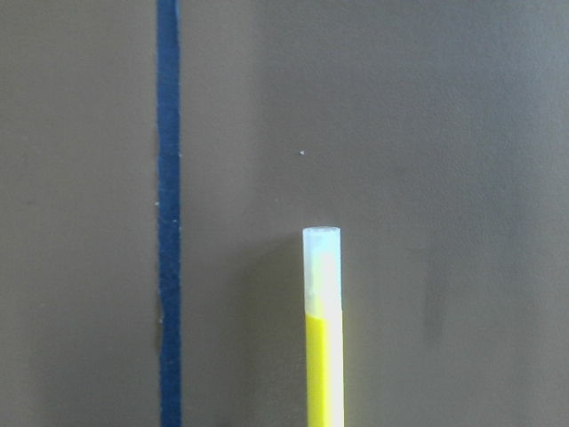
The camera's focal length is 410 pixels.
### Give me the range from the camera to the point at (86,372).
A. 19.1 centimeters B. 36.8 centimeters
A

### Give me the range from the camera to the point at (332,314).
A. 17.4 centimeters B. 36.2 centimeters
A

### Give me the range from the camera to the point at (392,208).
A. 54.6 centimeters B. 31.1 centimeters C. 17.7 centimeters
C

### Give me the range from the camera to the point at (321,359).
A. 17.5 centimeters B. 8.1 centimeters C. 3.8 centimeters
A

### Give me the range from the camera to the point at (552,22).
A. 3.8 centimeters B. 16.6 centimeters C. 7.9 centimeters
B

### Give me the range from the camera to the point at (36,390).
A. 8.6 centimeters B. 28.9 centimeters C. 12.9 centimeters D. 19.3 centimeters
D

